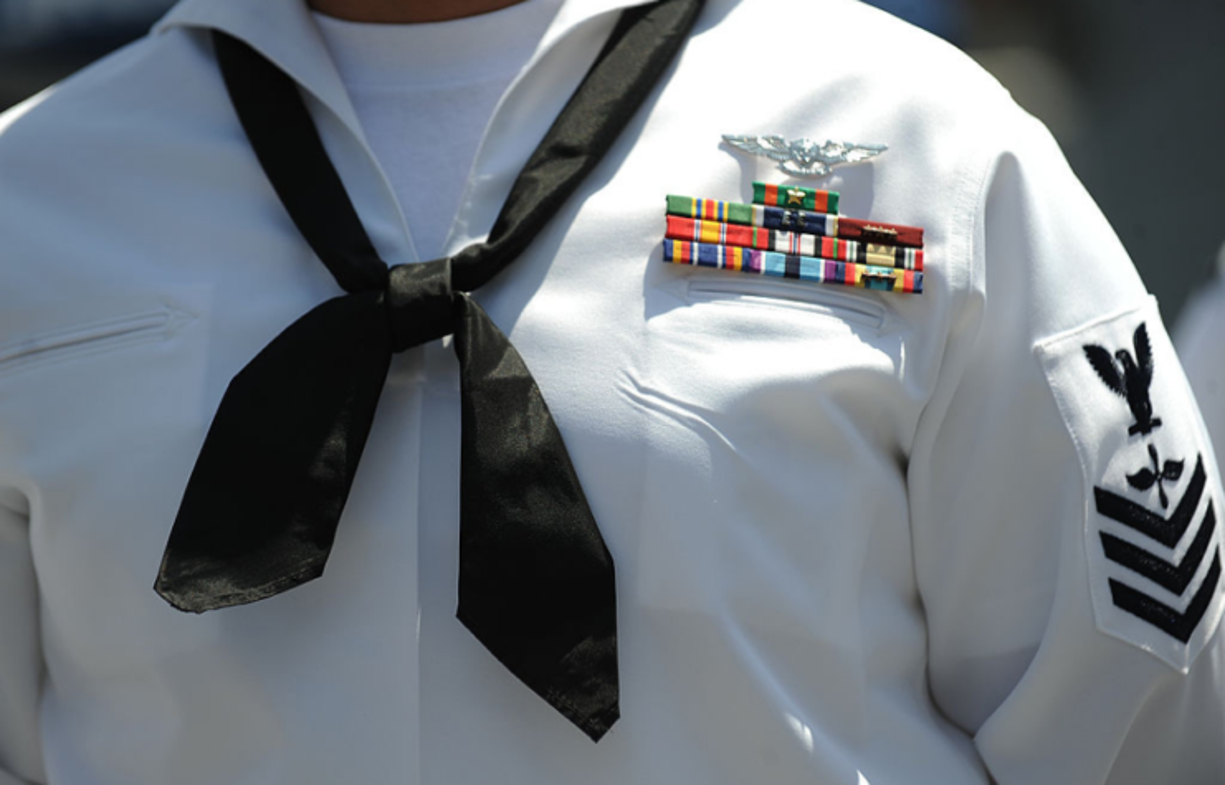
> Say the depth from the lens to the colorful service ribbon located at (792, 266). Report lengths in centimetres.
roughly 88 centimetres
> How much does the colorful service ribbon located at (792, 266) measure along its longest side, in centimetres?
roughly 10 centimetres
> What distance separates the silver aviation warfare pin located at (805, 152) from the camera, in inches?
roughly 35 inches
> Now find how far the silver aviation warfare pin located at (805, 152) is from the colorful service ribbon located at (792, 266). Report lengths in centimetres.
roughly 5 centimetres
